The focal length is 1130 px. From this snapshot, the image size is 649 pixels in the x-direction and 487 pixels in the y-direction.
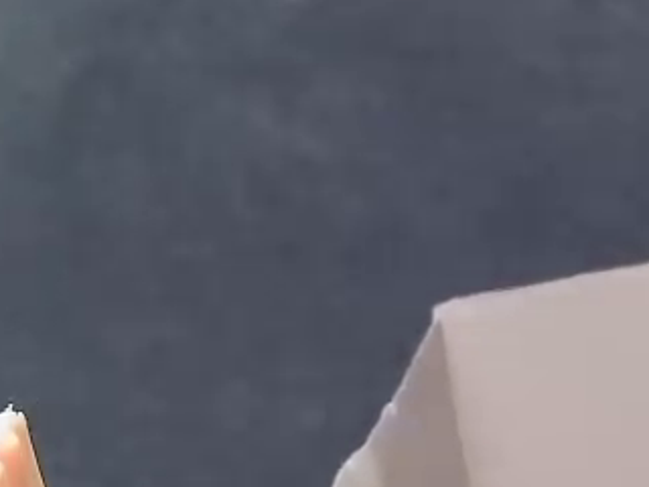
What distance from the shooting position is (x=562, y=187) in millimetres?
622

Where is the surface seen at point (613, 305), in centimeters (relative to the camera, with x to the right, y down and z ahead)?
(9.7, 2.1, 36.9)

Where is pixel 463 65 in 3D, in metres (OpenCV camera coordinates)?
(0.084, -0.109, 0.675)

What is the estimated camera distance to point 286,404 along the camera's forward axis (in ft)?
1.656

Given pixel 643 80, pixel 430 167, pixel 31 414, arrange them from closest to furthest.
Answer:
pixel 31 414 < pixel 430 167 < pixel 643 80

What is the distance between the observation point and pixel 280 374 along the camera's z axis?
515mm

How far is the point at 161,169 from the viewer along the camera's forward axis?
58.3cm

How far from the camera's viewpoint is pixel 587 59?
2.297 feet

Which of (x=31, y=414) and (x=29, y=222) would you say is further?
(x=29, y=222)

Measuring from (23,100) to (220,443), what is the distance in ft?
0.778

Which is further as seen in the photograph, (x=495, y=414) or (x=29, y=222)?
(x=29, y=222)

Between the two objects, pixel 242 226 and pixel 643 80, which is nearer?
pixel 242 226

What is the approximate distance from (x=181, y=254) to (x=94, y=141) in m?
0.090

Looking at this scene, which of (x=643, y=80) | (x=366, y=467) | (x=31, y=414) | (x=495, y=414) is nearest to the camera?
(x=366, y=467)

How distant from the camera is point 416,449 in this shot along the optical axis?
31.6cm

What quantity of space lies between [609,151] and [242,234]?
0.760ft

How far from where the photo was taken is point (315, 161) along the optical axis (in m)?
0.604

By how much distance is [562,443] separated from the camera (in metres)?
0.356

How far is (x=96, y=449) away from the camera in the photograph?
1.555ft

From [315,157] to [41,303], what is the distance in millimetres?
176

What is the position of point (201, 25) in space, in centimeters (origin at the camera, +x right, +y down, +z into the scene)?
(-7.6, -13.1, 66.1)

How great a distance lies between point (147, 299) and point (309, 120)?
15.4 centimetres

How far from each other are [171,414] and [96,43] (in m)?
0.252
